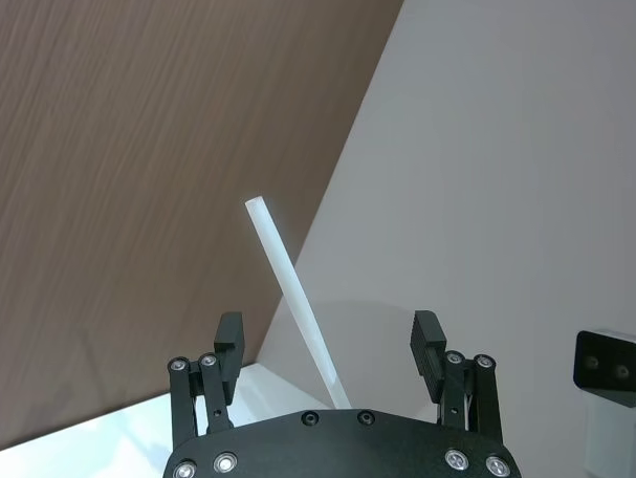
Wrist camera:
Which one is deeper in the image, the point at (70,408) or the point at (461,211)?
the point at (461,211)
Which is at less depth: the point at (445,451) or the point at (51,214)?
the point at (445,451)
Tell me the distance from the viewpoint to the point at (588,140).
~24.5 in
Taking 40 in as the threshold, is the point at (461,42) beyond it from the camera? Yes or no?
no
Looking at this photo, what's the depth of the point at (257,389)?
~29.7 in
